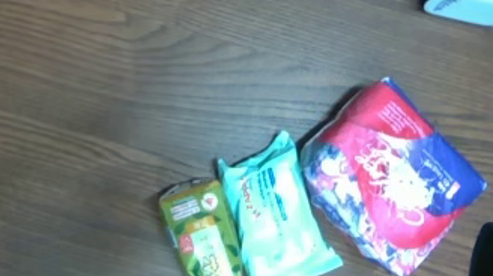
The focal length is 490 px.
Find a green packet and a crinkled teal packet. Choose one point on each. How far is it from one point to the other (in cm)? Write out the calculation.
Green packet: at (193, 203), depth ~ 41.6 cm
Crinkled teal packet: at (289, 255), depth ~ 43.1 cm
Difference in the image plane ~ 9.9 cm
Depth difference = 43.1 - 41.6 = 1.5 cm
Straight-line distance = sqrt(difference in the image plane**2 + depth difference**2) = sqrt(9.9**2 + 1.5**2) = 10.0 cm
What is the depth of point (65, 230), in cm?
44.5
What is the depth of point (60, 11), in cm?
47.5
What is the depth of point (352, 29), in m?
0.50
